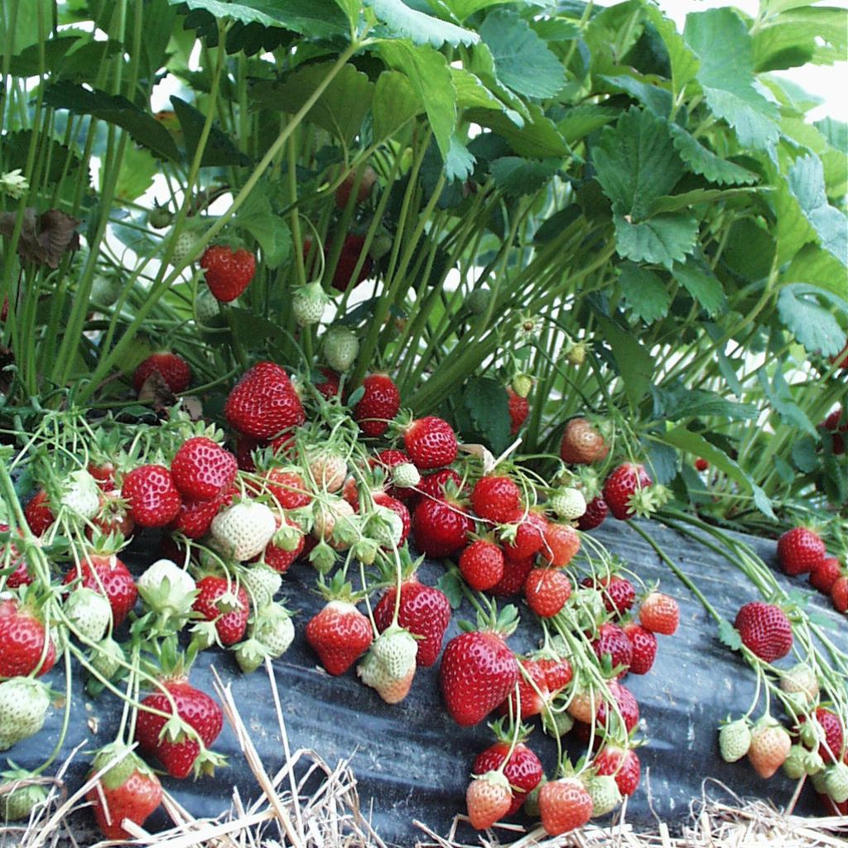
Edge to edge, how wide is the red ripe strawberry at pixel column 189, row 714? Answer in cm. Answer in JSON.
=> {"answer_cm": 3.4}
Does the width of the green unripe strawberry at pixel column 168, row 591 exceed 5 cm? Answer in JSON.
=> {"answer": false}
How wide must the gripper open to fit around the strawberry calyx at pixel column 118, row 764? Answer in cm. Answer in JSON.
=> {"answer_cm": 2.4}
